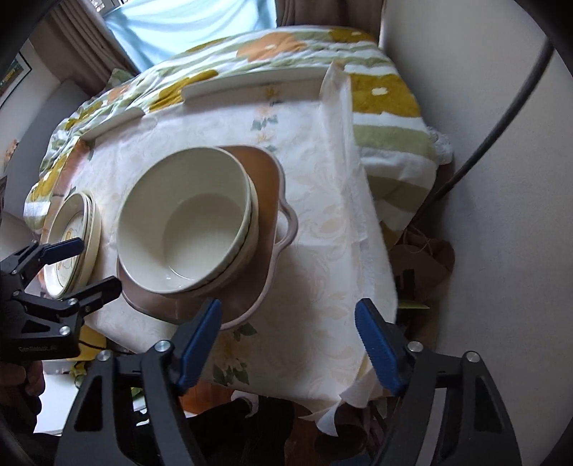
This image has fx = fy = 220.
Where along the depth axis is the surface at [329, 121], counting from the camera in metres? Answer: 0.233
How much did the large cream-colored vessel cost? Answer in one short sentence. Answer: I can't tell its price from the photo.
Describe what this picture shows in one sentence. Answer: A black gripper reaches toward a table with a pale floral cloth, where a cream-colored vessel rests in a brown one with a handle, near some round dishes and a colorful patterned fabric.
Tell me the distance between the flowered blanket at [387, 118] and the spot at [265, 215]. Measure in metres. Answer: 0.493
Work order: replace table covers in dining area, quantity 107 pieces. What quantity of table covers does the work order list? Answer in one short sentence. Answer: The work order lists 107 pieces.
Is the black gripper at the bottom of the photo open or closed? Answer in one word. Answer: Open
